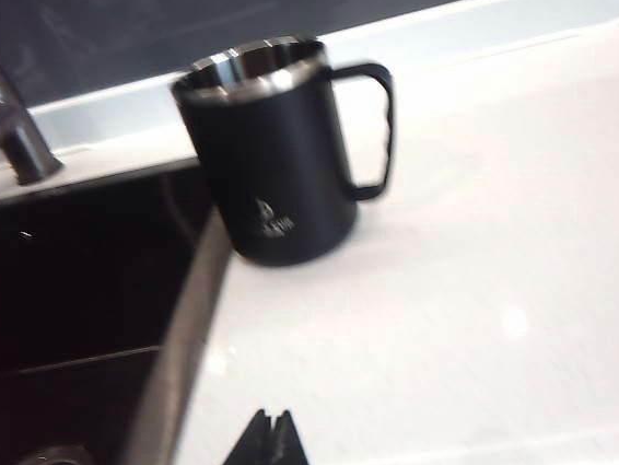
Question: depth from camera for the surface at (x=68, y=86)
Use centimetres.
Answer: 57.4cm.

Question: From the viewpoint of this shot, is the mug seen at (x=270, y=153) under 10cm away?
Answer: No.

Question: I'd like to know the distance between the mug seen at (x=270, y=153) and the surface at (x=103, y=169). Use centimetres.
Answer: 32.8cm.

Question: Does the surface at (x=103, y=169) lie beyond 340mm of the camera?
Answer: Yes.

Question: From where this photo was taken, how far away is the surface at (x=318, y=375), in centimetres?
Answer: 21.7cm.

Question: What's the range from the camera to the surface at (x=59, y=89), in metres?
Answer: 0.576m.

